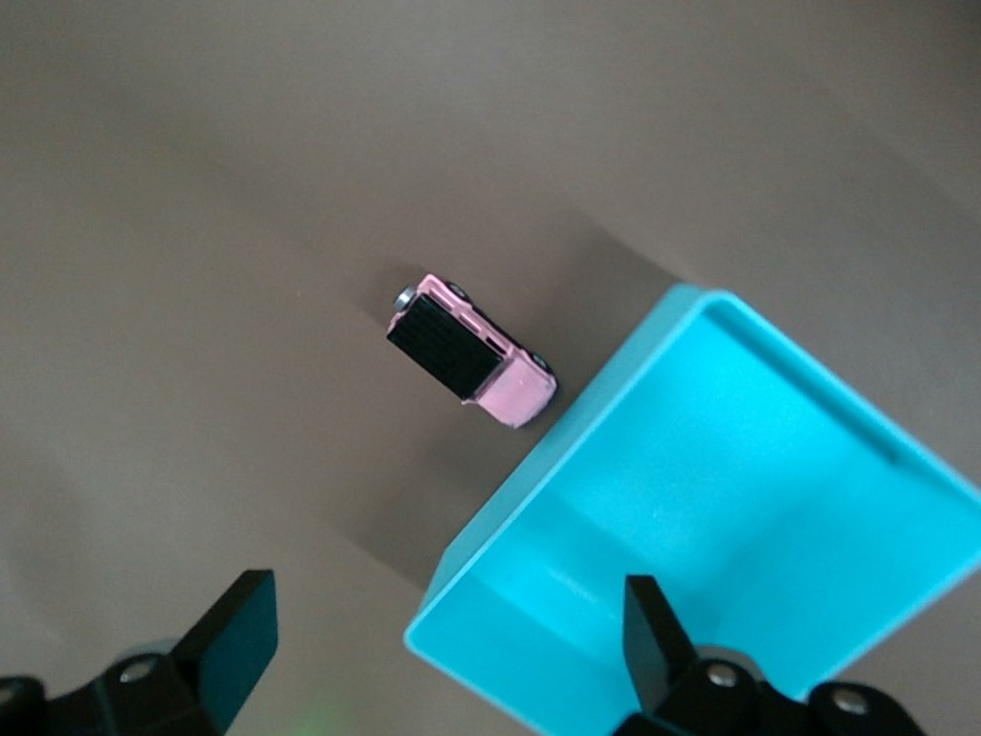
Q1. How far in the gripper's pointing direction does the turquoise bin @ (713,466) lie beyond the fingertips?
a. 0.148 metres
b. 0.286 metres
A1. b. 0.286 metres

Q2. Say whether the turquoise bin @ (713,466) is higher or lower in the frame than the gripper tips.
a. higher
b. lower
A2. a. higher

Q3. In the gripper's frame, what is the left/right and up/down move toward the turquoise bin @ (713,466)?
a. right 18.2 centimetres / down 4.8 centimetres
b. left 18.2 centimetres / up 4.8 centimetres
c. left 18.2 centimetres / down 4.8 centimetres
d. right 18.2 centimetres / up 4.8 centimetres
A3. a. right 18.2 centimetres / down 4.8 centimetres

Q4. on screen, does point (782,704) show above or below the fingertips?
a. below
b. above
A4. a. below

